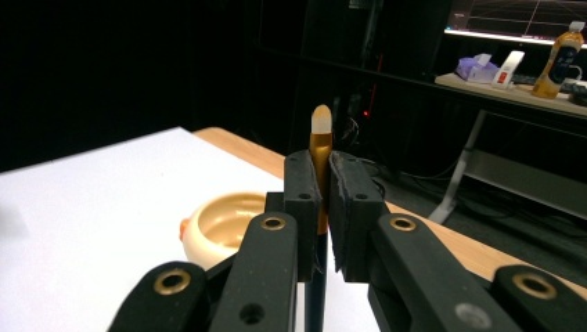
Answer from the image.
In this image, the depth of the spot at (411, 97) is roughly 161.7 cm.
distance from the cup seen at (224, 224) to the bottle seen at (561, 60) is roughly 112.7 cm
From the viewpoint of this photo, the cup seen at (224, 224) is 31.0 cm away.
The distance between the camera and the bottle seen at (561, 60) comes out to 90.3 cm.
